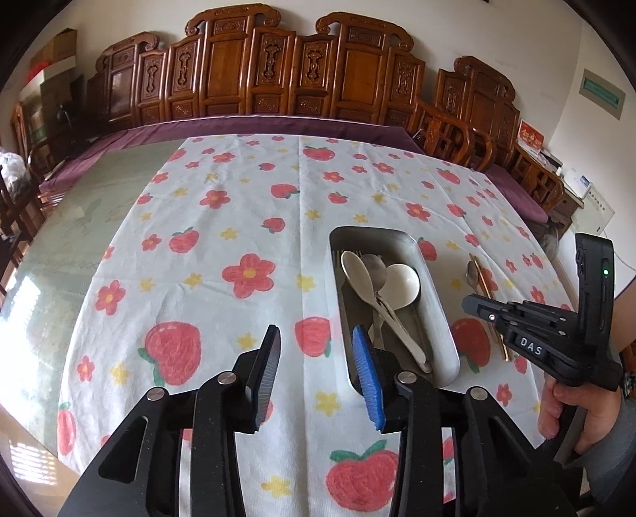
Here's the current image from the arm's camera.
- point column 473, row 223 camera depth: 46.6 centimetres
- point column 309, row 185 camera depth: 45.1 centimetres
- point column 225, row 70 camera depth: 87.9 centimetres
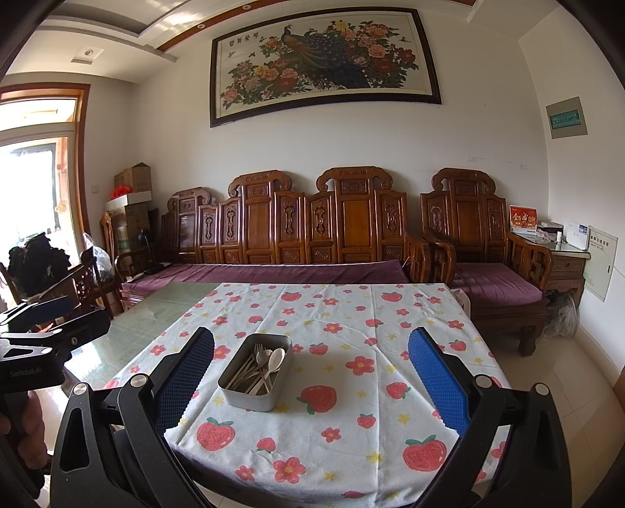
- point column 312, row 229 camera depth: 165.0 centimetres
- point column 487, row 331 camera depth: 92.4 centimetres
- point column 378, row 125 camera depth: 143.1 centimetres
